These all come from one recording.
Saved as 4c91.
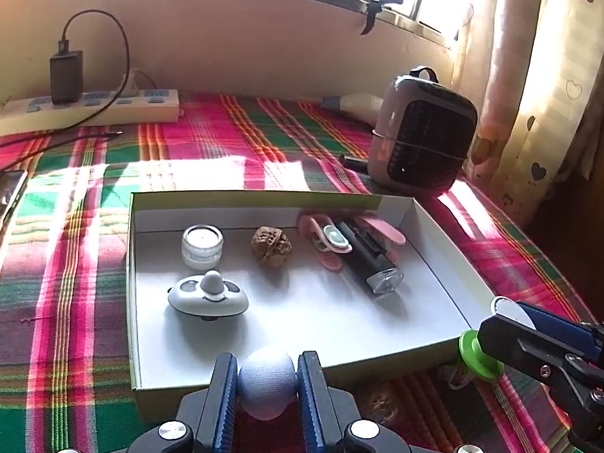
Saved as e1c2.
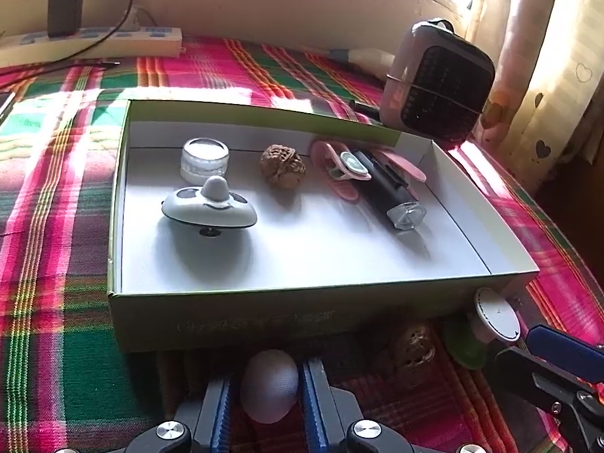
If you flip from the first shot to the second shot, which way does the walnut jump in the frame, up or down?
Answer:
Up.
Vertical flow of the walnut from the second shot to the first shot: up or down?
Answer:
Down.
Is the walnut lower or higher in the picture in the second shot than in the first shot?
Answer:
Higher.
